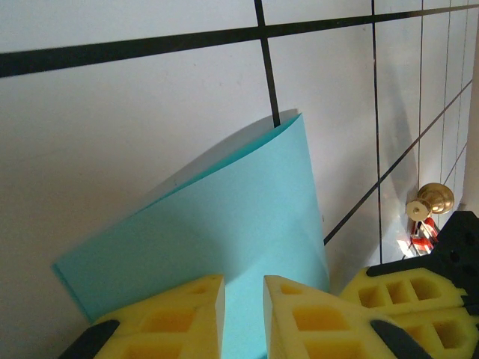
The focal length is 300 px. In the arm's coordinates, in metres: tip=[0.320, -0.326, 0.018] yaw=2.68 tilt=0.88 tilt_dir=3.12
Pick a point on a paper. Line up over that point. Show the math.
Paper: pixel (243, 221)
Going straight down, the gripper lands at: (223, 280)
Error right in the image ≈ 0.009 m
Error up in the image ≈ 0.019 m
Image right, in the arm's axes = (cos(yaw), sin(yaw)) = (cos(2.68), sin(2.68)) = (-0.895, 0.445)
Image up, in the arm's axes = (-sin(yaw), cos(yaw)) = (-0.445, -0.895)
Move = error right × image right + error up × image up = 0.009 × (-0.895, 0.445) + 0.019 × (-0.445, -0.895) = (-0.017, -0.013) m
Target = tip + move = (0.320, -0.326) + (-0.017, -0.013) = (0.303, -0.339) m
Length of the move = √((-0.017)² + (-0.013)²) = 0.021 m
Lined up before the move (within 0.02 m)? 0.021 ≥ 0.02, so no
